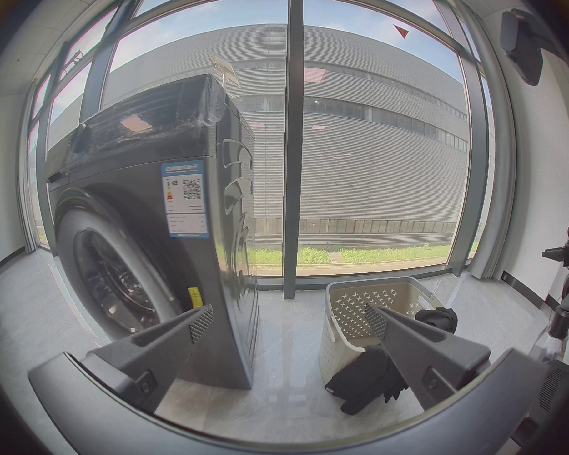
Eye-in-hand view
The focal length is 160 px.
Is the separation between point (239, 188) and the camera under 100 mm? Nope
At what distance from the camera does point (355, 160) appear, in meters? It's 0.773 m away.
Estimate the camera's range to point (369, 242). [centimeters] That's 91.2 cm.
